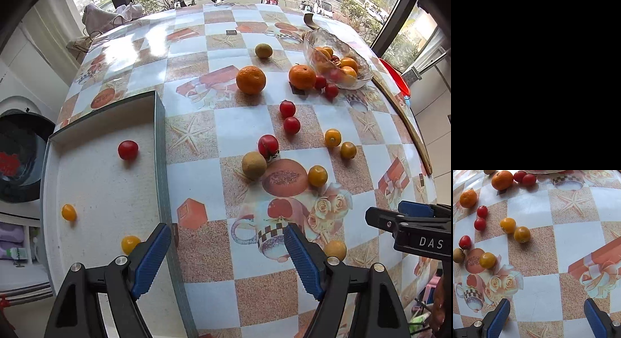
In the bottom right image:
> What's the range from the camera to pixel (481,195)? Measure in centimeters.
19.6 cm
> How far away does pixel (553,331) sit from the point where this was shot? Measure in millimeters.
132 mm
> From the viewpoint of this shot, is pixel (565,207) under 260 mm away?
yes
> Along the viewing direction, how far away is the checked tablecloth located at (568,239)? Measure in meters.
0.146 m
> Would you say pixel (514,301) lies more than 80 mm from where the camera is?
yes
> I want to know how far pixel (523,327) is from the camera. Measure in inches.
5.6 in
